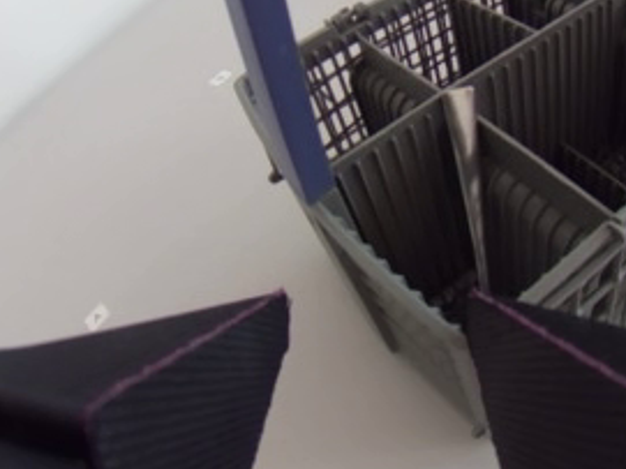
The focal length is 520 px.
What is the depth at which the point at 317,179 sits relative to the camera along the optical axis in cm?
16.4

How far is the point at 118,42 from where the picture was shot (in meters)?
0.579

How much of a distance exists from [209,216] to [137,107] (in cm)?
18.4

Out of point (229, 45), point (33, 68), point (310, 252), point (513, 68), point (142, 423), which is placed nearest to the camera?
point (142, 423)

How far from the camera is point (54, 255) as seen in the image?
1.229 ft

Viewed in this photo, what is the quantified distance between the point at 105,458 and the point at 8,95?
2.128 ft

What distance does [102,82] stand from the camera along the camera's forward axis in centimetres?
52.4

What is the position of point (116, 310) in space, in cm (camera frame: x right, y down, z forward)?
(-12.7, 5.1, 32.0)

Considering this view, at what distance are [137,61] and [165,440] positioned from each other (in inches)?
21.34

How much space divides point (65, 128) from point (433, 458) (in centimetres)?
46.0

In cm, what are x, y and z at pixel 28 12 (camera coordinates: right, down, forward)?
(-35.2, -25.1, 52.5)

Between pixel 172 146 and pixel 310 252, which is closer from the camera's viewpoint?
pixel 310 252

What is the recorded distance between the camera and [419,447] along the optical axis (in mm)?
214

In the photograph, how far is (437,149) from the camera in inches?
7.78

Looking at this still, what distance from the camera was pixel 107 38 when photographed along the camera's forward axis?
603 millimetres

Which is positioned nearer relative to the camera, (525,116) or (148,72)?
(525,116)

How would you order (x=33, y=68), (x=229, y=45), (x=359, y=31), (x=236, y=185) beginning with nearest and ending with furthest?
(x=359, y=31), (x=236, y=185), (x=229, y=45), (x=33, y=68)

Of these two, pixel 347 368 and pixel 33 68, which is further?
pixel 33 68

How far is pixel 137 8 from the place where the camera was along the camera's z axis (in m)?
0.623

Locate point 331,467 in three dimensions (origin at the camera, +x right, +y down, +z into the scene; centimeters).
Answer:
(0.6, 10.6, 22.2)

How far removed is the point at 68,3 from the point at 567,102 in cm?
58.6

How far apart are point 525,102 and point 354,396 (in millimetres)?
156

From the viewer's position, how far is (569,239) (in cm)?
16.2
